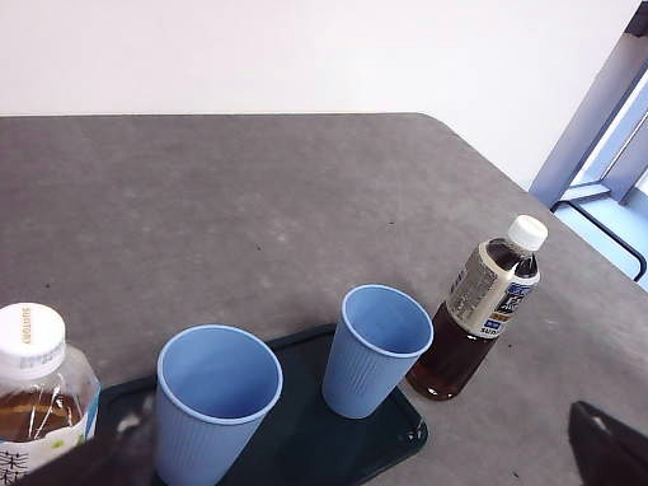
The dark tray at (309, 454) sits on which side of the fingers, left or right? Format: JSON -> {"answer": "left"}
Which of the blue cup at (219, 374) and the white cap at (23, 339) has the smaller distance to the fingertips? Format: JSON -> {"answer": "white cap"}
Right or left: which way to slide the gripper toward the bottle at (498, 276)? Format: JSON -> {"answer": "right"}
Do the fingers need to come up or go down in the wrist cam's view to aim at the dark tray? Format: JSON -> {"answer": "down"}
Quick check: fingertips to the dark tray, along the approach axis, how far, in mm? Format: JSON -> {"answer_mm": 308}
